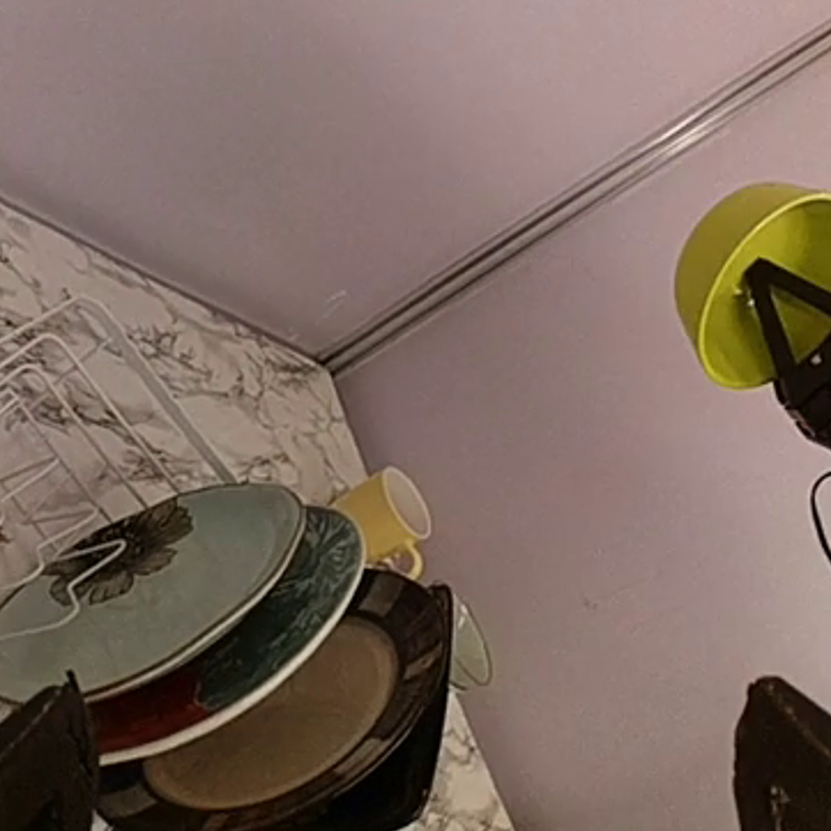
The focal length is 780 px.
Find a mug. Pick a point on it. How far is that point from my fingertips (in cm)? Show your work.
Where the fingertips would meet: at (413, 737), depth ≈ 9.3 cm
Mug: at (387, 512), depth ≈ 72.4 cm
Ahead = object depth − fingertip depth = 72.4 − 9.3 = 63.1 cm
Right of the fingertips ≈ -1.8 cm
Down from the fingertips ≈ 11.6 cm
Straight-line distance = √(ahead² + right² + down²) = √(63.1² + (-1.8)² + 11.6²) = 64.2 cm
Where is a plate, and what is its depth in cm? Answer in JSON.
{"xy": [148, 592], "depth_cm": 36.1}
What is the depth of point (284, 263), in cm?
88.7
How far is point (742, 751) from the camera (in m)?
0.089
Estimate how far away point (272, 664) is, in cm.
30.2
